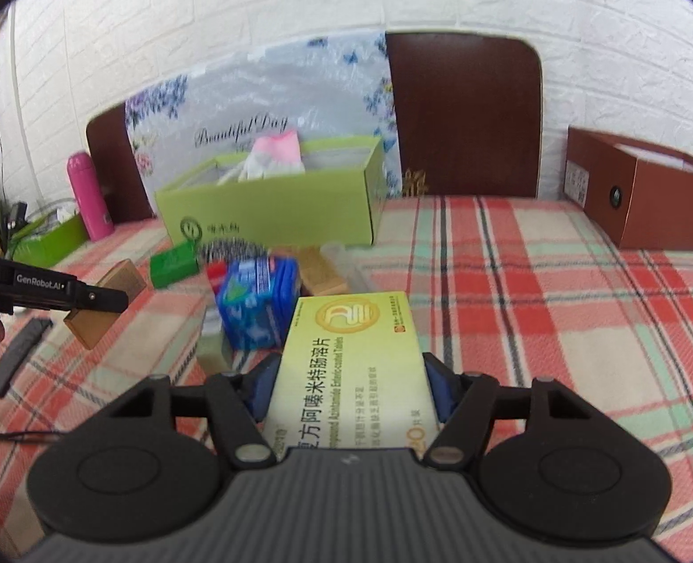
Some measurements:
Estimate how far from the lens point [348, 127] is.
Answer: 43.1 cm.
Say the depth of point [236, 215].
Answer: 36.2 cm.
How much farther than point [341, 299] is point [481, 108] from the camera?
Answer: 22.3 cm.
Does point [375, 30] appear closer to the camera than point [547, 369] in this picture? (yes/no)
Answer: No.
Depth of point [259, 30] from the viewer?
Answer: 38.1 cm.
